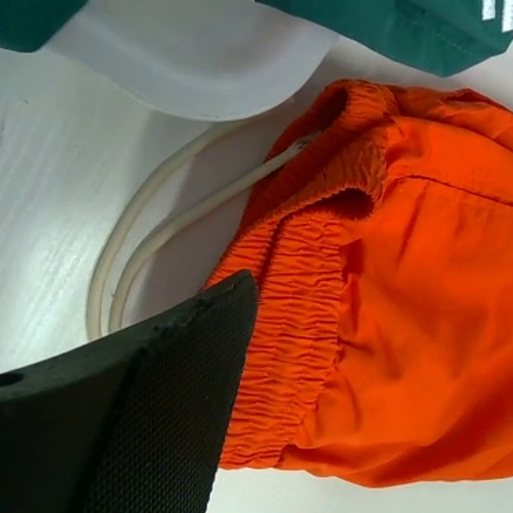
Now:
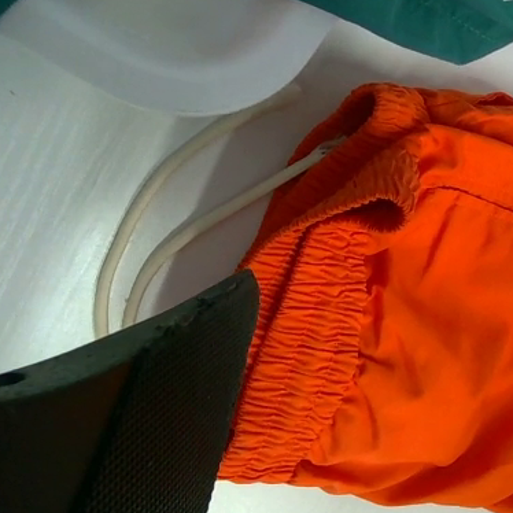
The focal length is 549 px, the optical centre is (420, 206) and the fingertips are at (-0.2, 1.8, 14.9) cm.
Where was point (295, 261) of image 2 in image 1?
[271, 253]
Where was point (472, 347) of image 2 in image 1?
[450, 331]
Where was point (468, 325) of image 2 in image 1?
[445, 309]
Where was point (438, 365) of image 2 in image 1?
[416, 349]
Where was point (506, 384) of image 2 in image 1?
[487, 366]
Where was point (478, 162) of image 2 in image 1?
[444, 150]
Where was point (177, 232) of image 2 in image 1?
[158, 230]
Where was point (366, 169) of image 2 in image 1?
[335, 161]
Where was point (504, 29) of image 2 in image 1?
[482, 45]
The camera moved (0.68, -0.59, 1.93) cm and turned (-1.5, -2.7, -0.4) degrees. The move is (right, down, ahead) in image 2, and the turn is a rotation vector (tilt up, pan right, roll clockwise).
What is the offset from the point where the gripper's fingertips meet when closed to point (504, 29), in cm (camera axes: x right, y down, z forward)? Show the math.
In image 1: (482, 45)
Lens distortion: too large to triangulate
Depth ≈ 17.4 cm
Right of the camera = (x − centre x) × depth / focal length = (504 − 420) × 17.4 / 549 = 2.7 cm
Down from the camera = (y − centre y) × depth / focal length = (29 − 206) × 17.4 / 549 = -5.6 cm
From the fingertips = (right, down, depth) − fingertips = (2.7, -5.6, 17.4) − (-0.2, 1.8, 14.9) = (2.9, -7.4, 2.5) cm
Between the fingers? no
